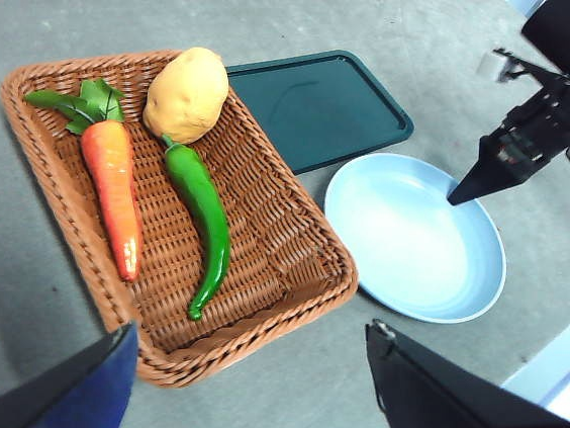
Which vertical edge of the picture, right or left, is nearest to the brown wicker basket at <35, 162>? Left
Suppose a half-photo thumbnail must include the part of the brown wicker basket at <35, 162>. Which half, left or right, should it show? Left
